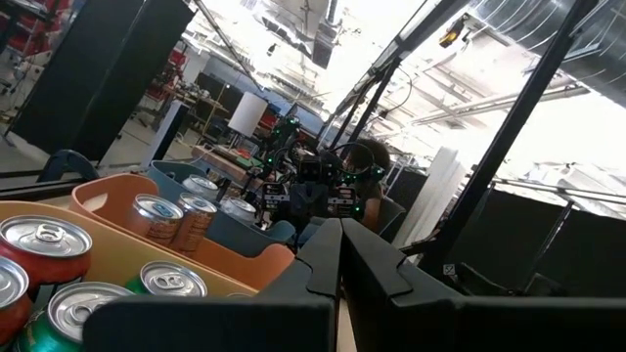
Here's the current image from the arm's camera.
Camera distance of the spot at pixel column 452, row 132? I'd estimate 504.6 centimetres.
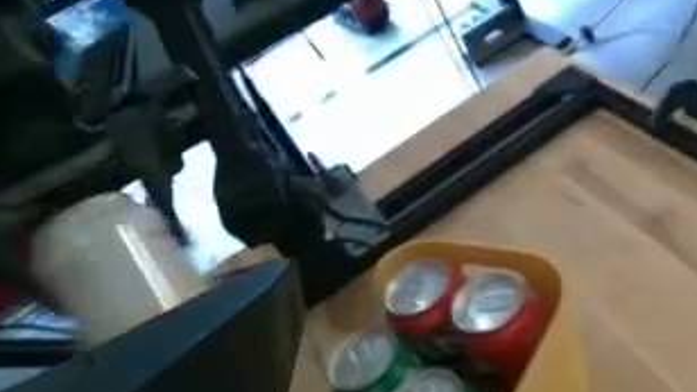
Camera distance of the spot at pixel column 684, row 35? I'd estimate 232.2 centimetres.
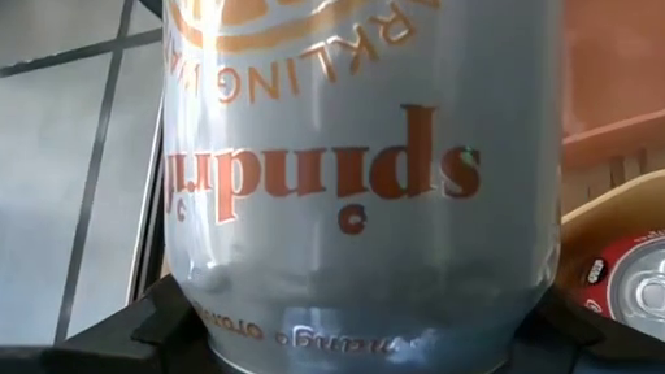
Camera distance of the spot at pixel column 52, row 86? I'd estimate 208.1 centimetres.
